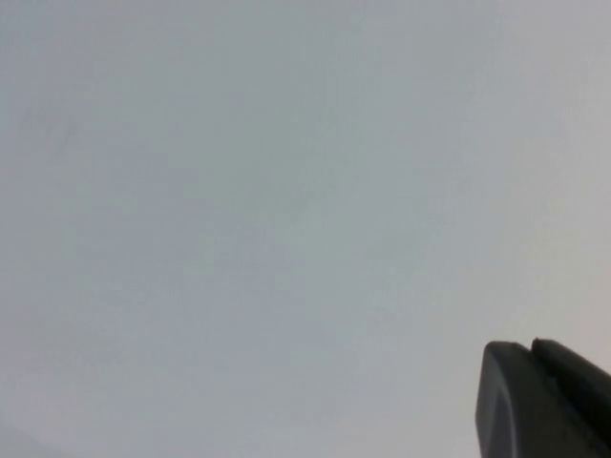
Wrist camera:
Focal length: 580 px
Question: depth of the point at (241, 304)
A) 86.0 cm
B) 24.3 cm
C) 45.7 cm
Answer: C

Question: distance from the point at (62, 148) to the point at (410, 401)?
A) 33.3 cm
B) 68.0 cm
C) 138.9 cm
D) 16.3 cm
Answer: A

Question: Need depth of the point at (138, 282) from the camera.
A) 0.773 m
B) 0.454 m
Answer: B

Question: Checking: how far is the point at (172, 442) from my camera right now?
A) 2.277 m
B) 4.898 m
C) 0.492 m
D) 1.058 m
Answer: C

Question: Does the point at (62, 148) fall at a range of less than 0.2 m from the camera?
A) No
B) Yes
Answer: A

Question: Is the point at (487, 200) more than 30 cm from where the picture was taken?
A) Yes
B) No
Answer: A

